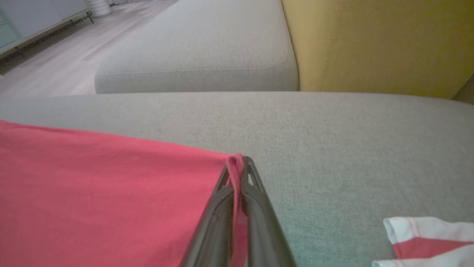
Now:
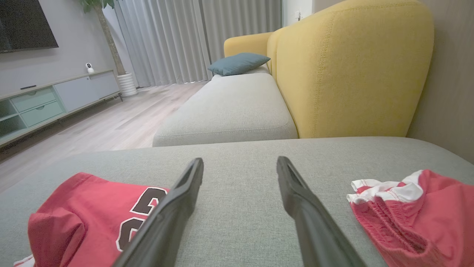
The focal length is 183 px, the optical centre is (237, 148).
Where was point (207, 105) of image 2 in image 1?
[171, 27]
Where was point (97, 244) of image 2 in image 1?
out of view
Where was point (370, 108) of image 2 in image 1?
[422, 46]
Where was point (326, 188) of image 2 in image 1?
[331, 228]
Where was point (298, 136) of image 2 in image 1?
[298, 85]
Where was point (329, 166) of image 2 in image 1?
[342, 164]
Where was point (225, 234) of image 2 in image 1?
out of view
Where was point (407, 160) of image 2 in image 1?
out of view
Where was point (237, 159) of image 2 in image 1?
[178, 134]
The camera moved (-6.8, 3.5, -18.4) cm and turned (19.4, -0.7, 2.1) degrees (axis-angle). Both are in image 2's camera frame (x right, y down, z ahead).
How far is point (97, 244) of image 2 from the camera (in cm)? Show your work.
Match in image 1: out of view, so can't triangulate
Depth by eye ≈ 21.3 cm
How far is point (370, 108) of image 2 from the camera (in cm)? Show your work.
Match in image 1: (422, 46)
Lens distortion: too large to triangulate
Depth by eye ≈ 50.2 cm
